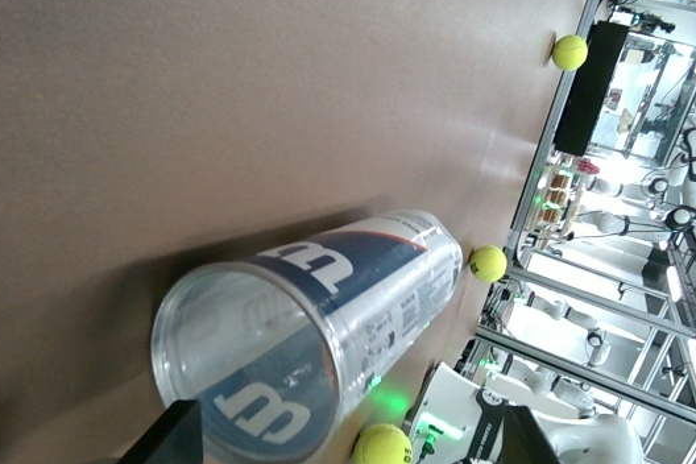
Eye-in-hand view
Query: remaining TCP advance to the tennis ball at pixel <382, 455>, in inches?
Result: 14.5 in
